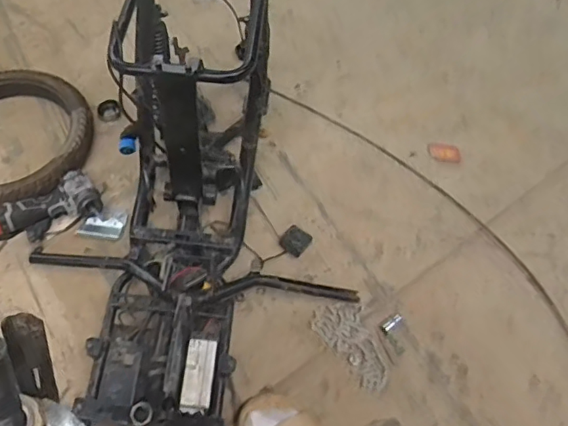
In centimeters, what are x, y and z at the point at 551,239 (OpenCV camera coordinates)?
(52.5, 4.6, 114.3)

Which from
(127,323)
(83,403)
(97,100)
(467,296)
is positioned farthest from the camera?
(97,100)

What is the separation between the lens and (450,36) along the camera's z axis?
4.569ft

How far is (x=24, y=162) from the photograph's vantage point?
109.9 cm

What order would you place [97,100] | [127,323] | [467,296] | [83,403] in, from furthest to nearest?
[97,100] > [467,296] > [127,323] > [83,403]

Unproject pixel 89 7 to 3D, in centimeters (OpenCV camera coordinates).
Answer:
(-51.5, -54.3, 131.7)

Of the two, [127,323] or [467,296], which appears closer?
[127,323]

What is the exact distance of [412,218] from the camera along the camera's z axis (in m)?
1.12

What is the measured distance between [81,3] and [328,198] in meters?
0.85

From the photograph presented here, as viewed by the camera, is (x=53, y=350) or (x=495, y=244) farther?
(x=495, y=244)

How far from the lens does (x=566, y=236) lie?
1156mm

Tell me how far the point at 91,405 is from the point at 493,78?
1.15 metres

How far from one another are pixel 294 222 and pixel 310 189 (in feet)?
0.27

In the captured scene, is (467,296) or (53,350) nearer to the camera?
(53,350)

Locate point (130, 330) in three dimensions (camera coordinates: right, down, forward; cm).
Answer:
(-26.4, 19.7, 91.0)

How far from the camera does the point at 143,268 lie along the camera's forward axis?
36.45 inches

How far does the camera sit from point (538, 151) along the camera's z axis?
1.25m

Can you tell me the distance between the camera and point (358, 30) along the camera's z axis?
1397 millimetres

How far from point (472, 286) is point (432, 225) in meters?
0.14

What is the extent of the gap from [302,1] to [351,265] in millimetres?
737

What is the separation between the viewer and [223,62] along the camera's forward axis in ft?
4.50

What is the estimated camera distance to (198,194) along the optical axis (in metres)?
0.94

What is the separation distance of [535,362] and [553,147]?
0.51 metres
